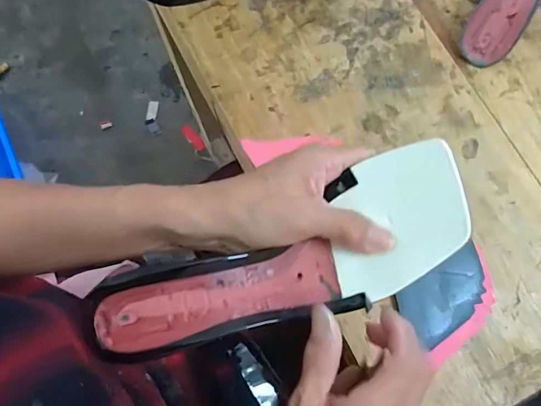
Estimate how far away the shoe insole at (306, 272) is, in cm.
27.0
